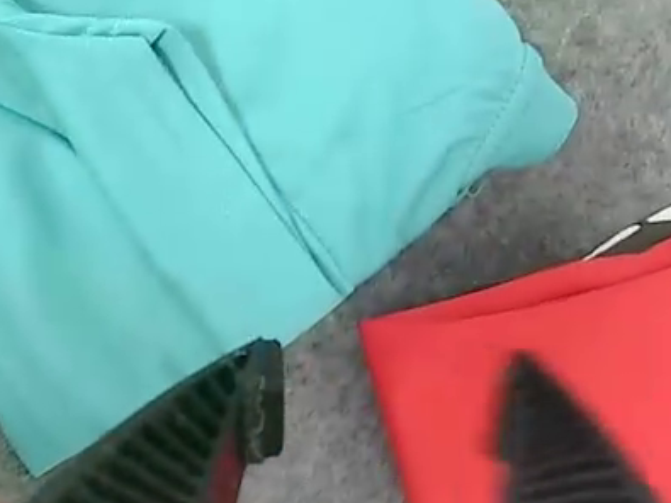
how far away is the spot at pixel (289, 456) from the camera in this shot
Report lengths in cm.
Estimated at 28.8 centimeters.
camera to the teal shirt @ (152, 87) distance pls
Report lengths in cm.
Close to 25.1 centimeters.
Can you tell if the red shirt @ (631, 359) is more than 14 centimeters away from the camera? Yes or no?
Yes.
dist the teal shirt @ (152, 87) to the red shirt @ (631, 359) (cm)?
Around 18.6 centimeters.
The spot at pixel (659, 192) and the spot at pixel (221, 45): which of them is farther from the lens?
The more distant is the spot at pixel (659, 192).
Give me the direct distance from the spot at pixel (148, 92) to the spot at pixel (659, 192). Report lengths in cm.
About 20.7 centimeters.
